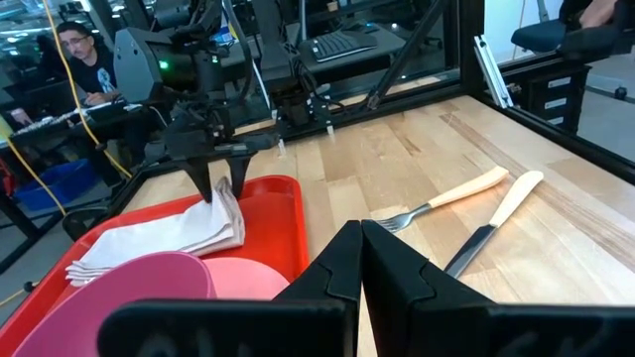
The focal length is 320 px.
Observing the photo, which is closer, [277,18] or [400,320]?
[400,320]

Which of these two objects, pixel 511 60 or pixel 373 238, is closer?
pixel 373 238

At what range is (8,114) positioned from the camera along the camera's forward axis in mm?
1908

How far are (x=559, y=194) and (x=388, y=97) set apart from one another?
41.1cm

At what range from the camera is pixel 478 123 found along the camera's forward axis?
55.1cm

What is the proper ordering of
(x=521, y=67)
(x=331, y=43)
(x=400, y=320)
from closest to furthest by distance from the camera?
(x=400, y=320) < (x=521, y=67) < (x=331, y=43)

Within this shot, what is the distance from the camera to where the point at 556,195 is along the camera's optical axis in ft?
1.18

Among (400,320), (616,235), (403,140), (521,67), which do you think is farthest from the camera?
(521,67)

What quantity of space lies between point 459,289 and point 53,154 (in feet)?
12.68

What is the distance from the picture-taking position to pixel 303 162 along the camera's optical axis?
1.910 ft

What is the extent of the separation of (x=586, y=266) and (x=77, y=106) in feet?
7.18

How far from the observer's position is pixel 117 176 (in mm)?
2436

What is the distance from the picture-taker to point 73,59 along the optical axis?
7.353 ft

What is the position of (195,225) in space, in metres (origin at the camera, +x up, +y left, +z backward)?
(-0.062, 0.176, -0.454)

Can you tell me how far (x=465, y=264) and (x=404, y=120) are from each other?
38.7 cm

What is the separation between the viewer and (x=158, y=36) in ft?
1.14

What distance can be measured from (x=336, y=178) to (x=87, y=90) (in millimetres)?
2492

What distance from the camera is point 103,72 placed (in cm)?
241.1

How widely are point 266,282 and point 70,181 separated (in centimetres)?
308.7

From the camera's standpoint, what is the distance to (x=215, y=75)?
39.3 centimetres

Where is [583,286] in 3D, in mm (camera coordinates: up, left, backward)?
(-87, -219, -264)

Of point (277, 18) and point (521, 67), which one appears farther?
point (521, 67)

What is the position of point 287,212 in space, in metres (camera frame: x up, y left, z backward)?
(-0.044, 0.047, -0.454)
